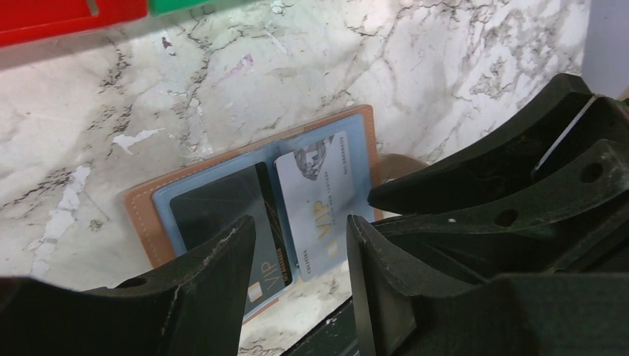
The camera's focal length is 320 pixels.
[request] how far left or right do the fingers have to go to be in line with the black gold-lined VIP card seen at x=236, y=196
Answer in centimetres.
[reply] 3.5 left
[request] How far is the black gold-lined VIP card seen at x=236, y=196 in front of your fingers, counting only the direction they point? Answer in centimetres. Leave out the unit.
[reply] 2.2
